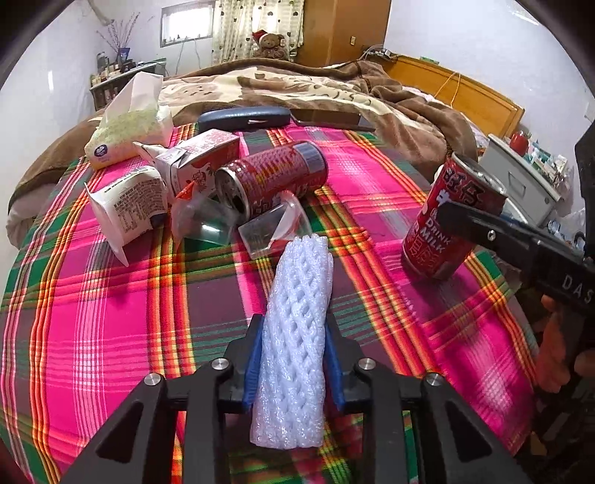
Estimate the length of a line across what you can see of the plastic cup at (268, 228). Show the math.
Physical size ≈ 4.4 cm
Edges: (244, 243), (303, 209)
Size in the image = √((303 − 244)² + (243 − 209)²) = 68 px
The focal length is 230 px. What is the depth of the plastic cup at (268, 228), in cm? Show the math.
Distance = focal length × physical size / size in the image = 230 × 4.4 / 68 = 14.9 cm
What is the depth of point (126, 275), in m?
0.139
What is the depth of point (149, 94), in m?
0.216
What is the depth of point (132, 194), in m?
0.130
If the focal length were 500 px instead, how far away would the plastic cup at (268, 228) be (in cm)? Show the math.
Distance = focal length × physical size / size in the image = 500 × 4.4 / 68 = 32.4 cm
